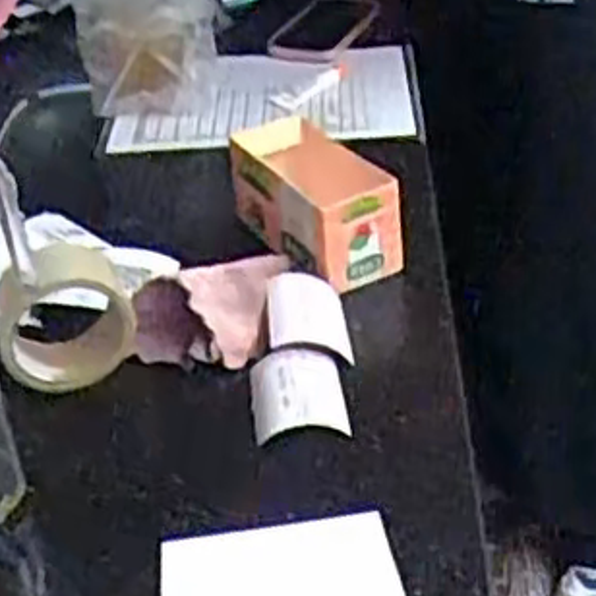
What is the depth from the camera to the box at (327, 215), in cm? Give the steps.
Edges: (229, 145), (403, 258)
Physical span parallel to the image plane ≈ 16.2 cm
Span in the image = √((403 - 229)² + (258 - 145)²) = 207 px
Focal length ≈ 1170 px
Depth = focal length · physical span / span in the image = 1170 · 16.2 / 207 = 91.6 cm
